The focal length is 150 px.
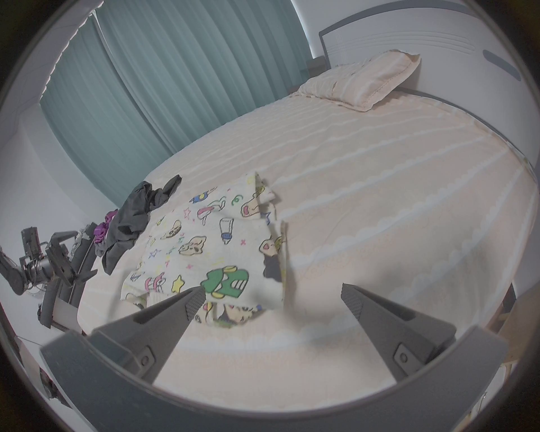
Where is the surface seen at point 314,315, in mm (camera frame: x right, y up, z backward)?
(43, -95, -119)

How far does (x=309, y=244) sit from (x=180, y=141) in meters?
1.78

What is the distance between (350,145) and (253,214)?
9.72 inches

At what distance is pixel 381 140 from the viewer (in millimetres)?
237

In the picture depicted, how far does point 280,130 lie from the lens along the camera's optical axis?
44.5cm

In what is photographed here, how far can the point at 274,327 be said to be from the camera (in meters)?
0.12

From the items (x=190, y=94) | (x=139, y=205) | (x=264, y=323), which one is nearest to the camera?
(x=264, y=323)

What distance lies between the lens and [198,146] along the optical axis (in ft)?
2.81

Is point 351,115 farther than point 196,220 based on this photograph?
Yes

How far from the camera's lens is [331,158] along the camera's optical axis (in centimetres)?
25.7

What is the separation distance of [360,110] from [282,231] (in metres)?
0.47

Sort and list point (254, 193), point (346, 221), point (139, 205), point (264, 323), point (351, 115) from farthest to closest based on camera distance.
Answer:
point (139, 205) → point (351, 115) → point (254, 193) → point (346, 221) → point (264, 323)

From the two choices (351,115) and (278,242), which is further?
(351,115)

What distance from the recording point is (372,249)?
136 millimetres

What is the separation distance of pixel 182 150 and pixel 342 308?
145.5cm

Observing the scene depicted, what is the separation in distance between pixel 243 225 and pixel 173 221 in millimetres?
178

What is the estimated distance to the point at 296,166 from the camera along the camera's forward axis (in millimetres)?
281

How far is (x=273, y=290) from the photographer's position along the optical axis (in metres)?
0.13

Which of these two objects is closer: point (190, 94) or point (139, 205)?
point (139, 205)

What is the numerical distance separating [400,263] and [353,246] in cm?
5.5

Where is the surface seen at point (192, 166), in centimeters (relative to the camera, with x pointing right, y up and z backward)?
(-33.0, 21.1, -55.9)

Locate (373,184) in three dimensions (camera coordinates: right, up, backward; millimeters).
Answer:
(156, 48, -186)

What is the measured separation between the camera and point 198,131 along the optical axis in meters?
1.32
